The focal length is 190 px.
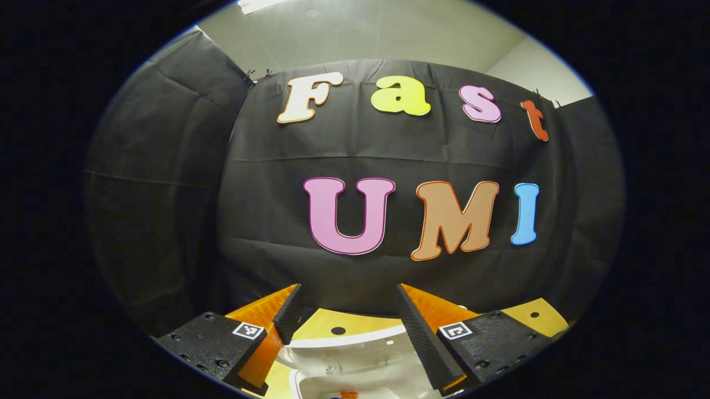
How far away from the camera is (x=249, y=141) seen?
64.3 cm

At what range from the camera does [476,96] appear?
51.6 centimetres

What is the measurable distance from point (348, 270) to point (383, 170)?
0.41 metres

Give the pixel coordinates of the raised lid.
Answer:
(343, 349)

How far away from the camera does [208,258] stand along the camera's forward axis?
53.0 cm

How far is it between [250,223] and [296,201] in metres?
0.24

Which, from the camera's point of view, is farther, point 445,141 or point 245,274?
point 245,274

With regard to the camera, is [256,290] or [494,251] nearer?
[494,251]

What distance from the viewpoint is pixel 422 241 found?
0.55m

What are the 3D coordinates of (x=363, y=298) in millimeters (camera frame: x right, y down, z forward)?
(34, 424, 589)

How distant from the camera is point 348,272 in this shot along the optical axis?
0.59 m

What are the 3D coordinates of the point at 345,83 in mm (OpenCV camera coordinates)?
(-36, -543, 605)

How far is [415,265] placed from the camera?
56.0 cm

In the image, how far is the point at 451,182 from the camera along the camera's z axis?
1.771 ft

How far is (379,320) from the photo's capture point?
549mm

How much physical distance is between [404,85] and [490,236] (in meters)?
0.74

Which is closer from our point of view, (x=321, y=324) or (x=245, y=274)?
(x=321, y=324)

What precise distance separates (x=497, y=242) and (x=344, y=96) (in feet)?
2.85
